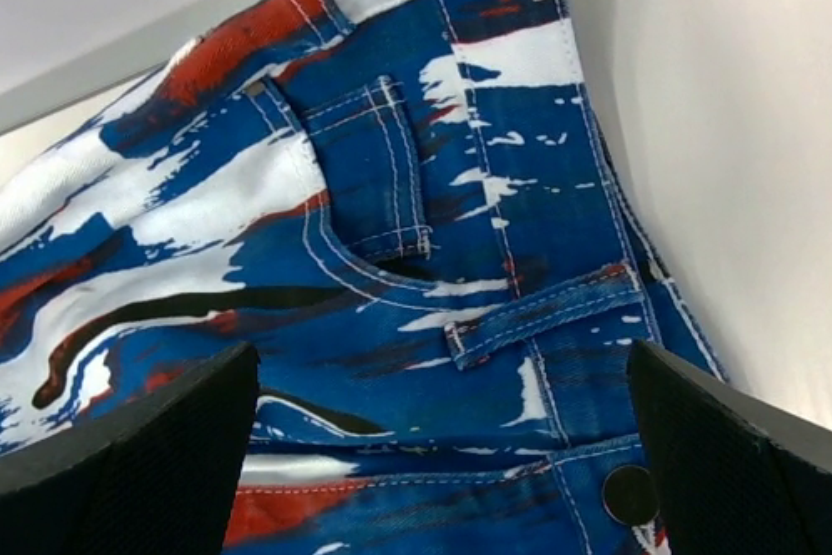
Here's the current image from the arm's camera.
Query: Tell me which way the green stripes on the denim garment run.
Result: No green stripes; it's blue with white, red and black streaks.
Query: I need to line up with the button located at (x=632, y=495). How far sideways? Give it in cm.
Result: Right: 5.4 cm.
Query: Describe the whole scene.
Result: A patterned denim garment, mainly blue with white, red and black brushstroke-like marks, lies on a pale surface. It has contrast stitching, a curved pocket, a belt loop and a dark round button. Two dark gripper fingers reach in from the lower left and lower right.
Query: Is the waistband located at (x=577, y=524) sitting left or right of the fingertips?
Result: Right.
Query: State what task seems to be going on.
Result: The gripper seems to be handling a denim garment, perhaps to grasp or fold it.
